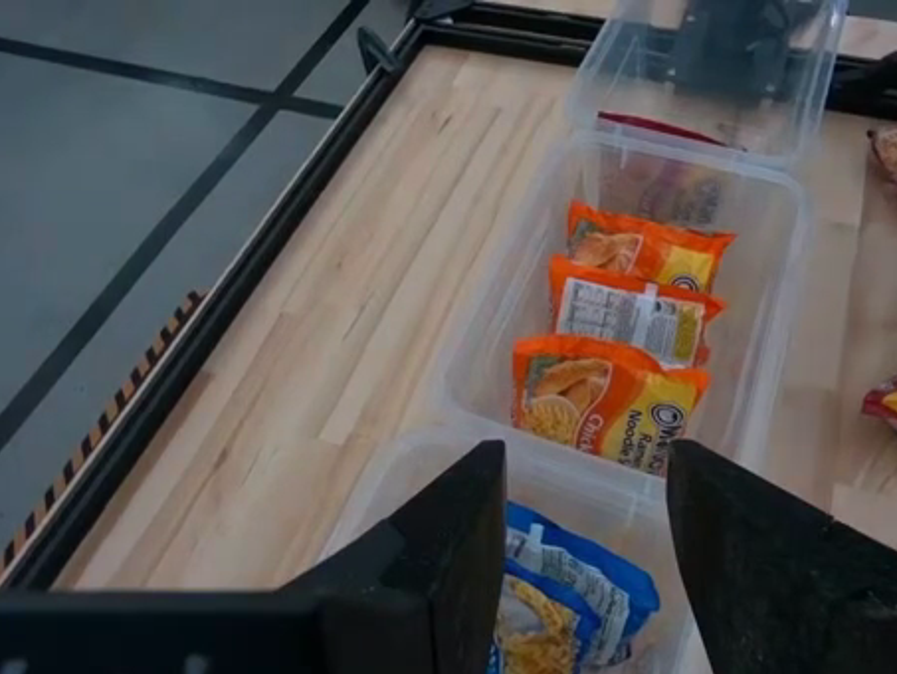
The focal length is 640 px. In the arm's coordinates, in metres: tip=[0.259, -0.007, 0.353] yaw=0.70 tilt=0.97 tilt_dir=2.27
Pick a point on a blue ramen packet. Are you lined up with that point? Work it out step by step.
Blue ramen packet: pixel (553, 595)
Spot straight below the gripper: below the image
Error right in the image ≈ -0.003 m
Error up in the image ≈ 0.052 m
Image right, in the arm's axes = (cos(yaw), sin(yaw)) = (cos(0.70), sin(0.70)) = (0.765, 0.644)
Image up, in the arm's axes = (-sin(yaw), cos(yaw)) = (-0.644, 0.765)
Move = error right · image right + error up · image up = -0.003 · (0.765, 0.644) + 0.052 · (-0.644, 0.765) = (-0.036, 0.038) m
New position = tip + move = (0.259, -0.007) + (-0.036, 0.038) = (0.223, 0.031) m
Length of the move = √((-0.036)² + 0.038²) = 0.052 m
Lined up (within 0.02 m)? 0.052 ≥ 0.02, so no
